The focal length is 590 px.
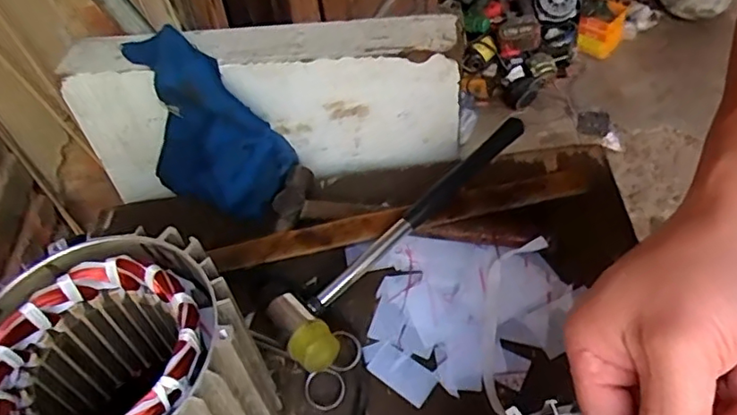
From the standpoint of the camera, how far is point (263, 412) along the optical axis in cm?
36.1

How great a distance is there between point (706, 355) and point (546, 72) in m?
1.28

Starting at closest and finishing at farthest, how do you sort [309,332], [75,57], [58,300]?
1. [58,300]
2. [309,332]
3. [75,57]

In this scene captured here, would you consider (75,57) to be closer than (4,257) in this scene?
Yes

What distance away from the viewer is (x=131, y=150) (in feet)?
1.76

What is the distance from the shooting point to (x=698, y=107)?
1308mm

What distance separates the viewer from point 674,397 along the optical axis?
216mm

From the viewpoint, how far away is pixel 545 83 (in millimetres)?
1411

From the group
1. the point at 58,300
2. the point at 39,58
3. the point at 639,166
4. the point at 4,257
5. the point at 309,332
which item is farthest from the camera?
the point at 639,166

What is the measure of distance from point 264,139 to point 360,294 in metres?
0.16

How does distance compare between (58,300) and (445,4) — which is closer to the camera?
(58,300)

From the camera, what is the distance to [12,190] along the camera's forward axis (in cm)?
59.2

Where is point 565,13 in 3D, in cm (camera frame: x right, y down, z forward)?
(46.7, -45.8, 138.3)

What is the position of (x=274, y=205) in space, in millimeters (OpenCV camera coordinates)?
(-80, -2, 497)

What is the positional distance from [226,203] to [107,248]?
18.3 centimetres

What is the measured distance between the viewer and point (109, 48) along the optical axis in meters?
0.48

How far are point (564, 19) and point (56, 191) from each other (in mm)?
1167

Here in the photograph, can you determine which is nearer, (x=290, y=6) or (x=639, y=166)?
(x=290, y=6)

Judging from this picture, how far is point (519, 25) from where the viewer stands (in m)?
1.39

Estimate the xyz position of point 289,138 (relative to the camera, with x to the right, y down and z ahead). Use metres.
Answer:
(-0.074, -0.064, 0.546)

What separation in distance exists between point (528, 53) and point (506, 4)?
0.13 metres

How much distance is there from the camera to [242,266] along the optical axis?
0.47m

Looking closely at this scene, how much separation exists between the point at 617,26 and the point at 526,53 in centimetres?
22.5
